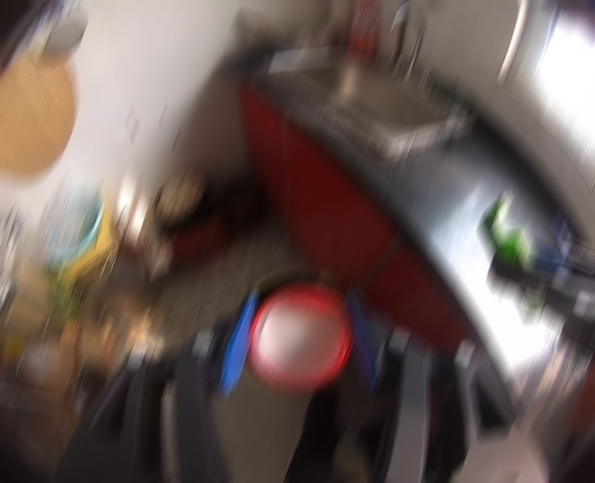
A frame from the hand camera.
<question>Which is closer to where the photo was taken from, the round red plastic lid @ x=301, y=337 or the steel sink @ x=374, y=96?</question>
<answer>the round red plastic lid</answer>
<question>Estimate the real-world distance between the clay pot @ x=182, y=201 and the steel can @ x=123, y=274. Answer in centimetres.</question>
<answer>39.1 cm</answer>
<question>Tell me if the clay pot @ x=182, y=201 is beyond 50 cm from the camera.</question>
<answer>yes</answer>
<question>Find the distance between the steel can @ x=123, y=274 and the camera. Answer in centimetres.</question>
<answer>69.3 cm</answer>
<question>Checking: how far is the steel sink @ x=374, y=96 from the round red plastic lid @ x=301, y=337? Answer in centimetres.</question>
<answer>77.6 cm</answer>
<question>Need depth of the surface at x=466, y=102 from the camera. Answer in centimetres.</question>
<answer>41.7 cm</answer>
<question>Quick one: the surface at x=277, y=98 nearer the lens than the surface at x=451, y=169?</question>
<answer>no</answer>
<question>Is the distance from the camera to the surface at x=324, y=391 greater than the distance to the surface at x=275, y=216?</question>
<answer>no</answer>
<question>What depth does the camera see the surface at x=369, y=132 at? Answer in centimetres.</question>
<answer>33.8 cm</answer>
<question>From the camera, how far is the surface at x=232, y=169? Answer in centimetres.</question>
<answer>105.5 cm</answer>
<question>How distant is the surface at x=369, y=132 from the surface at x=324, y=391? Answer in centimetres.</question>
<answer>90.0 cm</answer>
